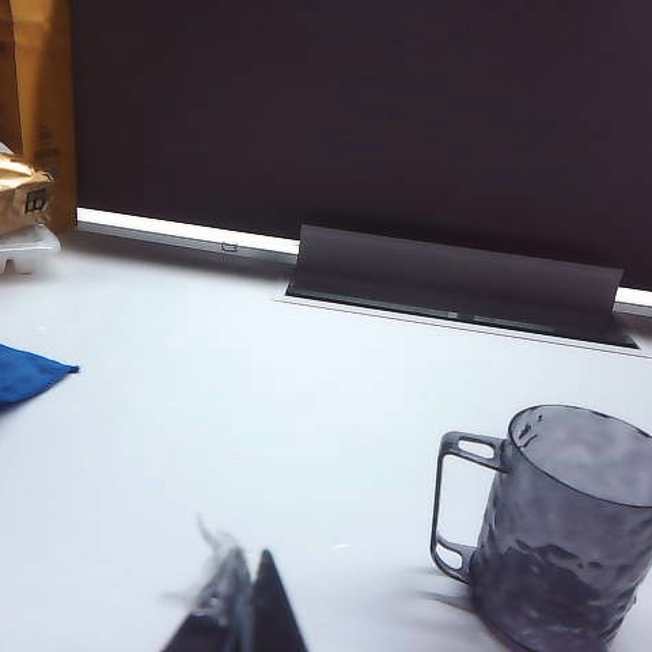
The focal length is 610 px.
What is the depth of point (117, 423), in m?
0.421
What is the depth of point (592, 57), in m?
0.636
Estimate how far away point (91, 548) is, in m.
0.320
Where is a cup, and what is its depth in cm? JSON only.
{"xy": [569, 531], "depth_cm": 25.6}
